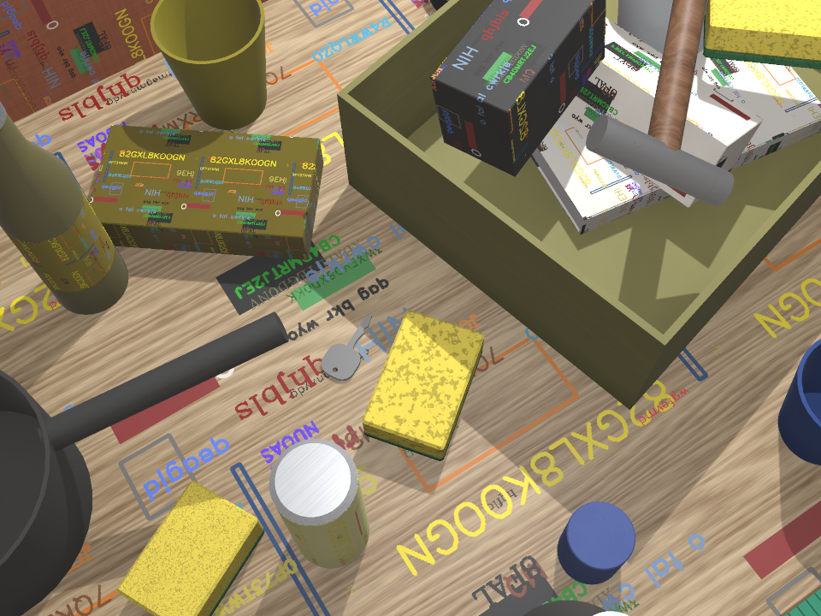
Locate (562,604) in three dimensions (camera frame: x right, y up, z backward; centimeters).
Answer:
(7.5, -14.7, -47.5)

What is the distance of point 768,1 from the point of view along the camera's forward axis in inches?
29.65

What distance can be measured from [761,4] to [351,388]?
17.25 inches

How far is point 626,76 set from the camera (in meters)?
0.754

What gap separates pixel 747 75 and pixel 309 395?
46.6 centimetres

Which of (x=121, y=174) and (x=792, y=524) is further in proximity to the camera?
(x=121, y=174)

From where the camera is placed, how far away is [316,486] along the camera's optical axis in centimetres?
56.5

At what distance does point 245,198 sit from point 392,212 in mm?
120

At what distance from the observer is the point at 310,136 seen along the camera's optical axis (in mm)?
841

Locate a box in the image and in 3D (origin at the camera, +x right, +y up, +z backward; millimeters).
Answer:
(209,191), at (-162, 94, -773)

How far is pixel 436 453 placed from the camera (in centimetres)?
69.4

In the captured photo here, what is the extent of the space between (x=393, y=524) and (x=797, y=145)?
0.474m

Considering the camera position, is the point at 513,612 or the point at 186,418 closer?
the point at 513,612

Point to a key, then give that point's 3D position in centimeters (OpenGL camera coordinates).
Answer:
(345, 356), at (-5.1, -3.8, -74.4)

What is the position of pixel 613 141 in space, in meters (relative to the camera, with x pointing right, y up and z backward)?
(0.141, 0.115, -0.664)

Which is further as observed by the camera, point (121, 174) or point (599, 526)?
point (121, 174)

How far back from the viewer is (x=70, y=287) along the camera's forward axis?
0.725m

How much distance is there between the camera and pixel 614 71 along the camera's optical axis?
2.478 feet

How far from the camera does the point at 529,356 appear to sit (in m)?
0.745
